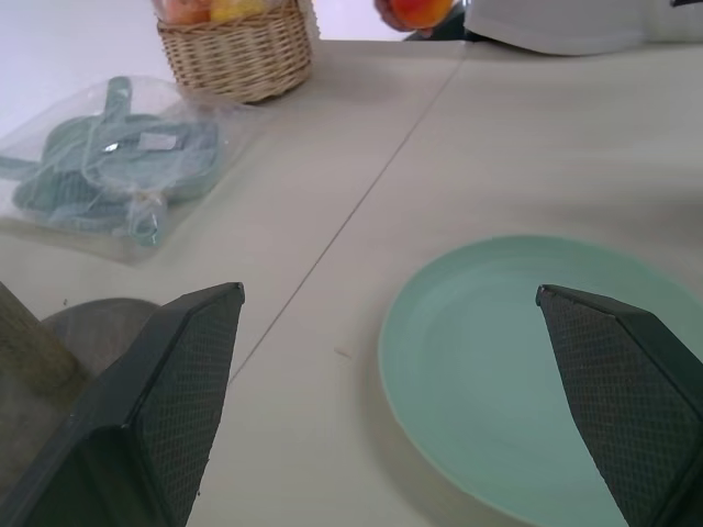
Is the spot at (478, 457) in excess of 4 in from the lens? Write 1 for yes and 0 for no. 1
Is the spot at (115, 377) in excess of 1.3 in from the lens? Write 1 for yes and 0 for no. 1
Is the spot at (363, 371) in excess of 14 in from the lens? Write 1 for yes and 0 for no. 0
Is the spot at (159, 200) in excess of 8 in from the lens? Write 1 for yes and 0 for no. 1
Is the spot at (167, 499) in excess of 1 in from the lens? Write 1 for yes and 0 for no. 1
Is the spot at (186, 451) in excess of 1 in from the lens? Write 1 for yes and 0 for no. 1
